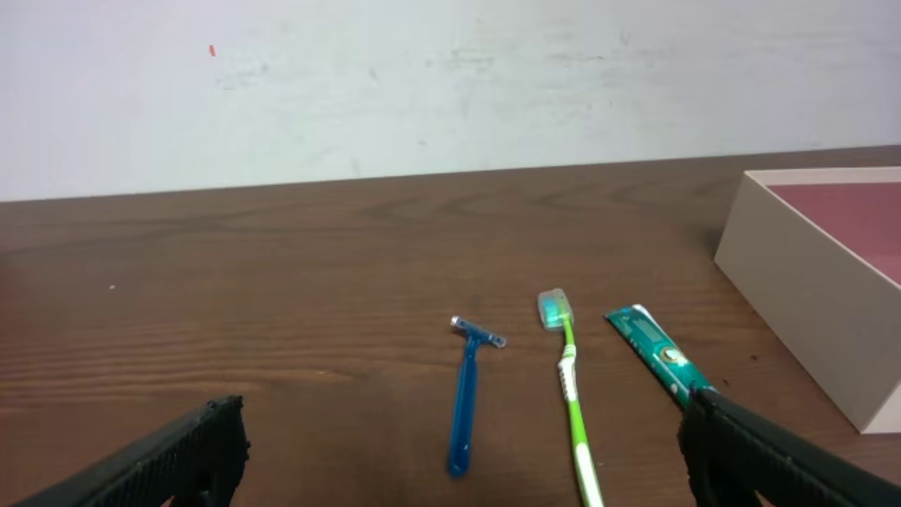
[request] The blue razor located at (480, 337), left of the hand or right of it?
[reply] right
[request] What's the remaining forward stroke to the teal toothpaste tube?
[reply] 16.2 centimeters
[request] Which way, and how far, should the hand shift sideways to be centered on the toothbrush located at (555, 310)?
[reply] right 8.0 centimeters
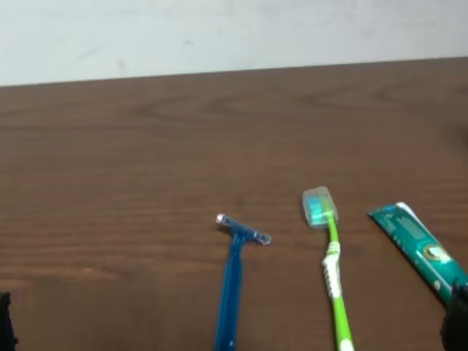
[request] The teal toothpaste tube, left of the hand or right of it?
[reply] right
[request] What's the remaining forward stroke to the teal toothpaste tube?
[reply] 16.2 centimeters
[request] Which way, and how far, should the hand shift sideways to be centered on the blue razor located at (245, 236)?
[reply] right 2.1 centimeters
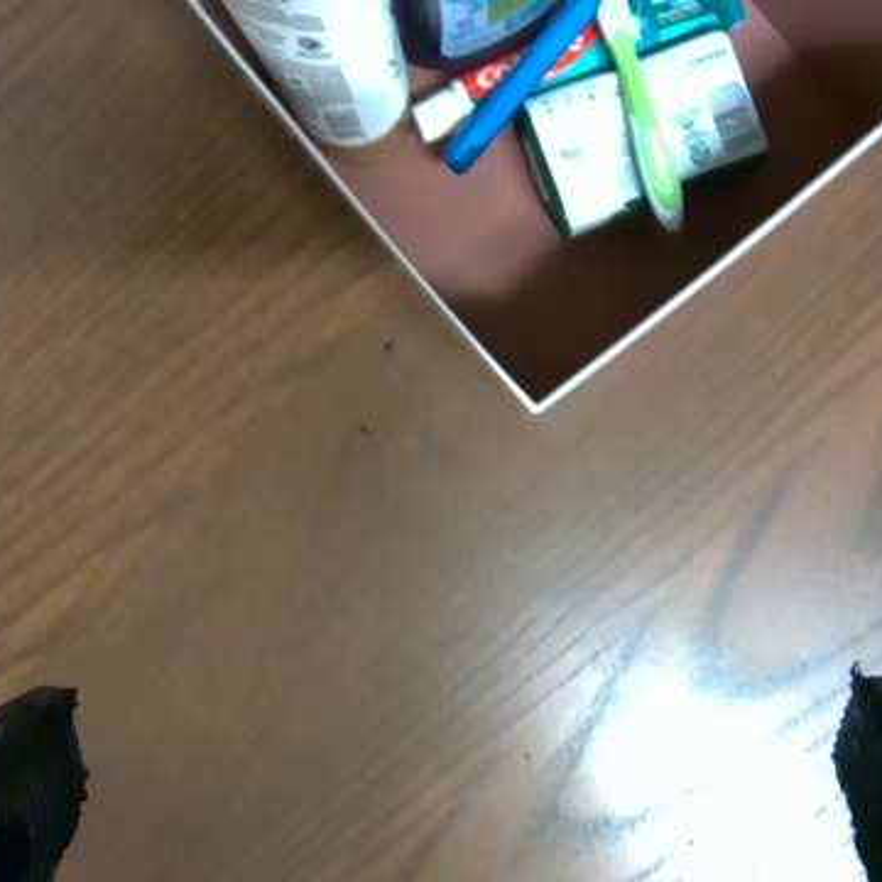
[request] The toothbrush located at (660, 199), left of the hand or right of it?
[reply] right
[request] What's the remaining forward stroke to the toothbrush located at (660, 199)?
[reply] 23.8 centimeters
